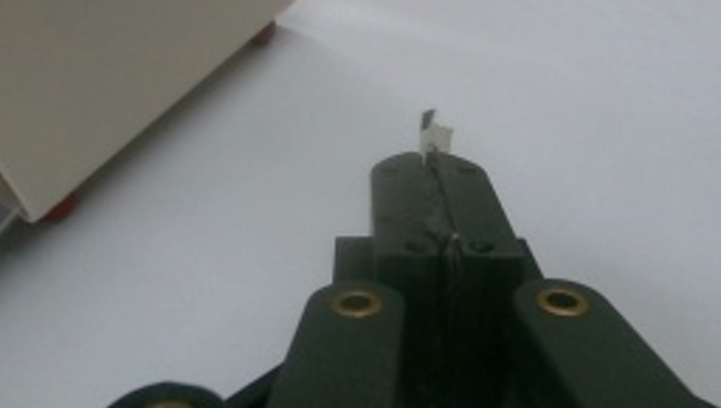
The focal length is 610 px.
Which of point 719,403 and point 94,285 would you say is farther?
point 94,285

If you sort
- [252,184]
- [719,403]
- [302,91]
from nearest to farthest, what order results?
[719,403] < [252,184] < [302,91]

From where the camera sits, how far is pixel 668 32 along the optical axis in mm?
291

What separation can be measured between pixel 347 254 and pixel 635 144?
192 mm

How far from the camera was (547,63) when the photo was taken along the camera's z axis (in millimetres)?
278

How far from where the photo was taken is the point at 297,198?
0.231 meters

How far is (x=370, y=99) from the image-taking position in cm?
26.4

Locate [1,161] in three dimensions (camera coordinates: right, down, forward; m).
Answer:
(-0.107, -0.013, 0.183)

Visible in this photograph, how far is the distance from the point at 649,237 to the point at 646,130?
56mm

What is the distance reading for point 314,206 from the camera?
8.99 inches

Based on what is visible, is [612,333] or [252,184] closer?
[612,333]

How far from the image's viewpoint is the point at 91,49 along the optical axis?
0.193 m

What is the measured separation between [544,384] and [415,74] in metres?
0.223

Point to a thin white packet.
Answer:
(437, 136)

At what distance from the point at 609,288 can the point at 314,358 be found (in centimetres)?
16.6

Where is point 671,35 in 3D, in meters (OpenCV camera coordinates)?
(0.151, -0.082, 0.290)

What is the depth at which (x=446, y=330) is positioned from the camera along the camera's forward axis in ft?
0.277

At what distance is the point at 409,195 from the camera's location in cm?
10.6
